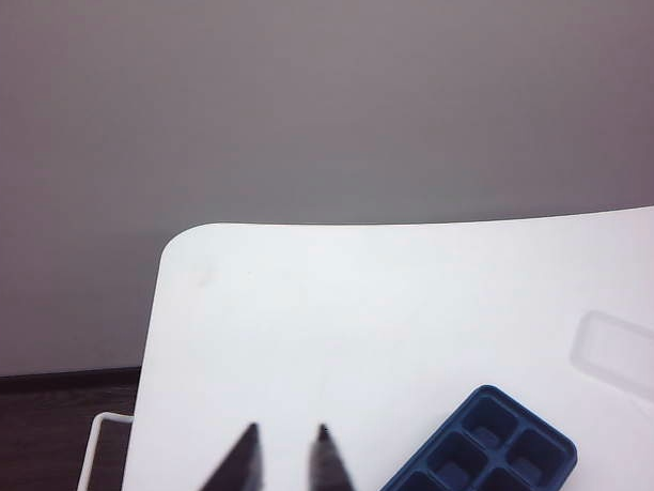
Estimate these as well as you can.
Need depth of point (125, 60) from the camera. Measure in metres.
About 0.666 metres.
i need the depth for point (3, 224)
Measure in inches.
About 31.5 inches.
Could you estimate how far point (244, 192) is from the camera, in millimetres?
About 827 millimetres.
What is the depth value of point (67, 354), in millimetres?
About 1012 millimetres.
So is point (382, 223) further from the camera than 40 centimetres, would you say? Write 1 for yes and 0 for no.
1
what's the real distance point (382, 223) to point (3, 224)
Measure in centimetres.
About 64.0 centimetres.
